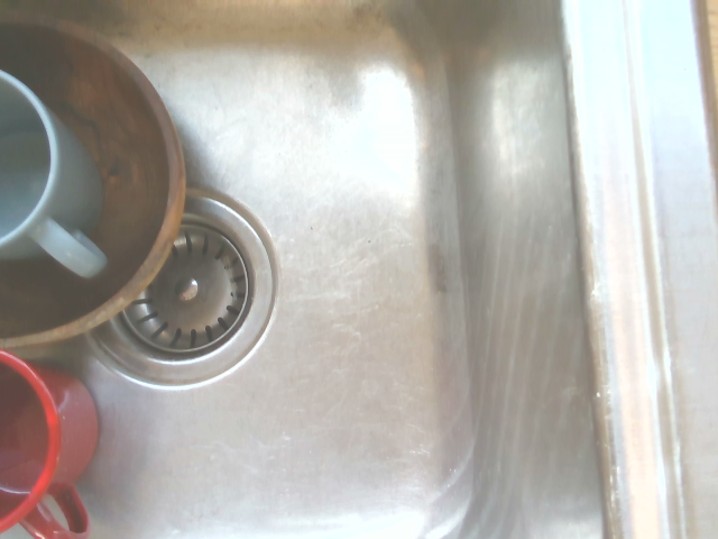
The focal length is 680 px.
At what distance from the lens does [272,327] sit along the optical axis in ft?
1.338

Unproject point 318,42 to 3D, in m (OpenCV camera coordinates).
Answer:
(-0.026, -0.134, 0.413)

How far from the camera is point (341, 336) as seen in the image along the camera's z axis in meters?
0.408

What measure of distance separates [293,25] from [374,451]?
26.0 cm

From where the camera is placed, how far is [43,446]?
392mm

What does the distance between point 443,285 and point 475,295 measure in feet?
0.075

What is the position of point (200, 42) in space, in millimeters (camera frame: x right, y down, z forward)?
(-97, -133, 413)

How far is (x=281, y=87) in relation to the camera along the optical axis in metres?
0.413

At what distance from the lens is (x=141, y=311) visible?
408 mm

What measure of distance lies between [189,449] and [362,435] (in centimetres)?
10.2

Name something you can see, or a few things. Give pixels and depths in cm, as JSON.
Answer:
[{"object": "red cup", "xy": [35, 449], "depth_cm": 39.2}, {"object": "round slotted metal drain strainer", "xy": [184, 295], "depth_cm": 40.8}, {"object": "brown wooden bowl", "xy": [123, 168], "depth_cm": 39.7}, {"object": "grey-blue mug", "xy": [39, 168], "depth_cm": 39.6}]

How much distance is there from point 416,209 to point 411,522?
0.605 feet

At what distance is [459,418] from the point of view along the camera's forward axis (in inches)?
15.89

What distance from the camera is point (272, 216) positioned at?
411 millimetres

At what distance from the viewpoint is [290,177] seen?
412mm
